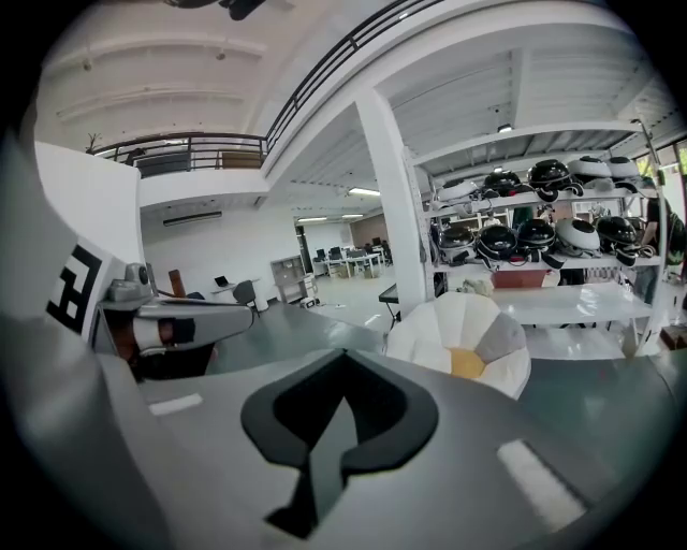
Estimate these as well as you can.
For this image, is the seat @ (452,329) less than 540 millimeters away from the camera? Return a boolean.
False
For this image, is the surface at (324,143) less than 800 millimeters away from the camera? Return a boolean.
False
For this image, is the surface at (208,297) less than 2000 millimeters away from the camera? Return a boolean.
False
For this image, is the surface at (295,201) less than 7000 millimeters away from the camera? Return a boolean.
True
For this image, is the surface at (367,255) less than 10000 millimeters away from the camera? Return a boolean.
True
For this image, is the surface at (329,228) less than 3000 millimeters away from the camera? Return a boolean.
False
